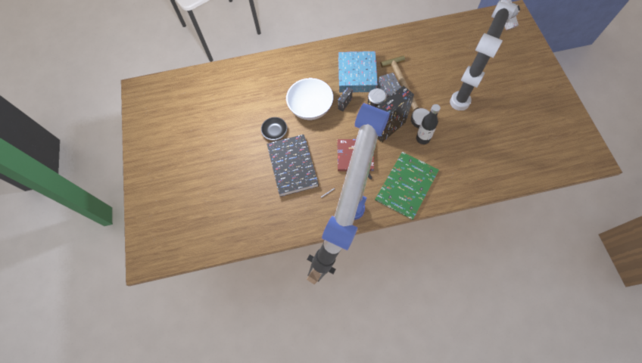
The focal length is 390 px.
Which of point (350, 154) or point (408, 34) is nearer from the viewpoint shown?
point (350, 154)

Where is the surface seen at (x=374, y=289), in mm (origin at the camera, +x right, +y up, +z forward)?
(273, -552, 1998)

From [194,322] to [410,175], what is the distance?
1300 mm

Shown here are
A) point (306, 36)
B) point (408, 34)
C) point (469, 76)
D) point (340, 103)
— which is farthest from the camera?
point (306, 36)

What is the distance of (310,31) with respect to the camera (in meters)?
2.68

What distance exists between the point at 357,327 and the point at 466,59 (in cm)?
138.3

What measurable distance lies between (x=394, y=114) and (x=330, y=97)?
32.1 cm

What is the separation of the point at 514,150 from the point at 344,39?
91.7 cm

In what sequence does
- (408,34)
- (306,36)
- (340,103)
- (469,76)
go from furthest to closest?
1. (306,36)
2. (408,34)
3. (340,103)
4. (469,76)

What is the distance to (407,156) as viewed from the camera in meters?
1.61

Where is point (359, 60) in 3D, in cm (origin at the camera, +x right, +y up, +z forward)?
(17.5, 54.2, 175.3)

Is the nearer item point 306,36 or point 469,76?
point 469,76

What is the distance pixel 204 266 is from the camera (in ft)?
4.83

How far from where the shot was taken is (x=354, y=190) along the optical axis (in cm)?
99.2

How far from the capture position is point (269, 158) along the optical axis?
5.375 feet

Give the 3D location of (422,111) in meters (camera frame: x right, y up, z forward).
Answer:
(0.429, 0.297, 1.660)

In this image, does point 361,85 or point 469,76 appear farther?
point 361,85

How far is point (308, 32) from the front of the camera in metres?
2.67

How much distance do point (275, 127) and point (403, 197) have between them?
2.034ft

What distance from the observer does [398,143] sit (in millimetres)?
1645

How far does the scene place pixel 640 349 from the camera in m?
1.85

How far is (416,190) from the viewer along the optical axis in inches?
60.93

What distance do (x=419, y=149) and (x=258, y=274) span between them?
1054mm
